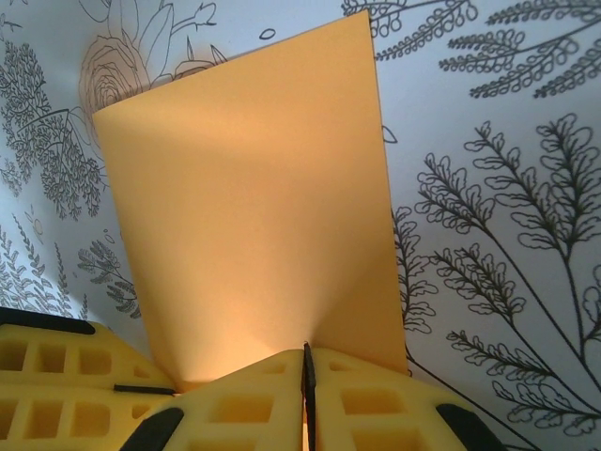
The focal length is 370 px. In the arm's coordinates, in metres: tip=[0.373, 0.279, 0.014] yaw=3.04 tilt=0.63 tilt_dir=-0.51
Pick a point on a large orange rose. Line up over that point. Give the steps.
Large orange rose: pixel (114, 70)
Where the gripper would land: (310, 362)
Error right in the picture ≈ -0.069 m
Error up in the picture ≈ 0.079 m
Picture right, in the arm's axes = (cos(yaw), sin(yaw)) = (cos(3.04), sin(3.04)) = (-0.995, 0.101)
Picture up, in the arm's axes = (-sin(yaw), cos(yaw)) = (-0.101, -0.995)
Move = error right × picture right + error up × picture up = -0.069 × (-0.995, 0.101) + 0.079 × (-0.101, -0.995) = (0.061, -0.086) m
New position = tip + move = (0.373, 0.279) + (0.061, -0.086) = (0.434, 0.193) m
Distance to move = √(0.061² + (-0.086)²) = 0.105 m
Lined up before moving (within 0.02 m)? 0.105 ≥ 0.02, so no
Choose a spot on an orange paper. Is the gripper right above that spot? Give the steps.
Orange paper: pixel (247, 164)
Where the gripper would land: (310, 362)
Error right in the picture ≈ -0.016 m
Error up in the picture ≈ 0.051 m
Picture right, in the arm's axes = (cos(yaw), sin(yaw)) = (cos(3.04), sin(3.04)) = (-0.995, 0.101)
Picture up, in the arm's axes = (-sin(yaw), cos(yaw)) = (-0.101, -0.995)
Move = error right × picture right + error up × picture up = -0.016 × (-0.995, 0.101) + 0.051 × (-0.101, -0.995) = (0.011, -0.052) m
New position = tip + move = (0.373, 0.279) + (0.011, -0.052) = (0.384, 0.227) m
Distance to move = √(0.011² + (-0.052)²) = 0.053 m
Lined up (within 0.02 m)? 0.053 ≥ 0.02, so no
